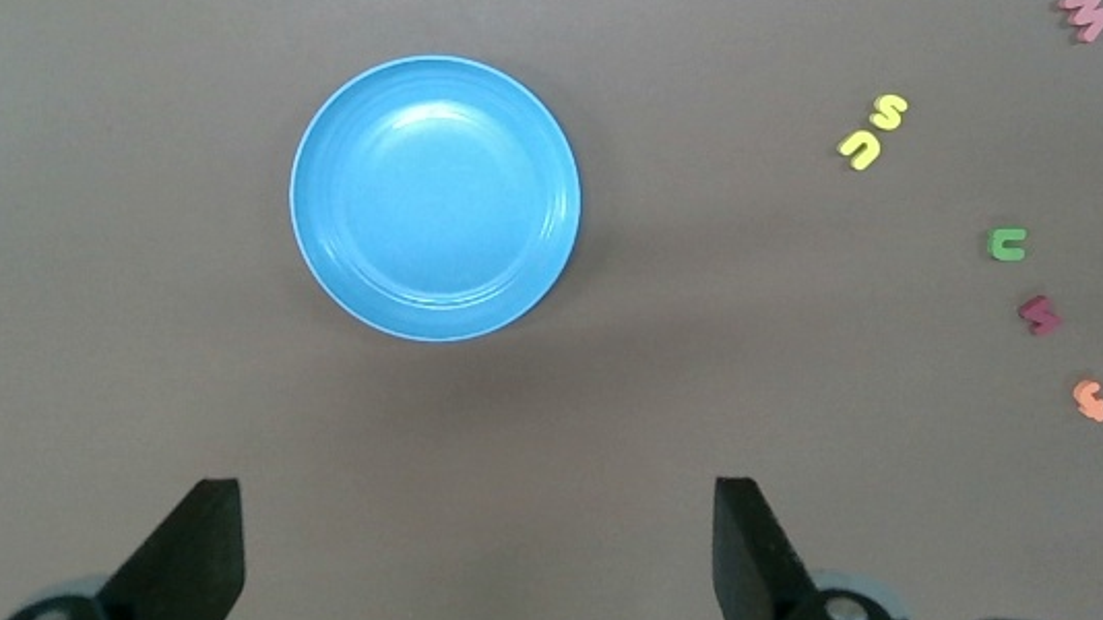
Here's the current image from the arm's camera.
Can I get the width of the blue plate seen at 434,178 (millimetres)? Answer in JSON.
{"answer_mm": 197}

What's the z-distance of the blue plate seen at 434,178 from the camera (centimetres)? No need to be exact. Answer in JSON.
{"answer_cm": 56}

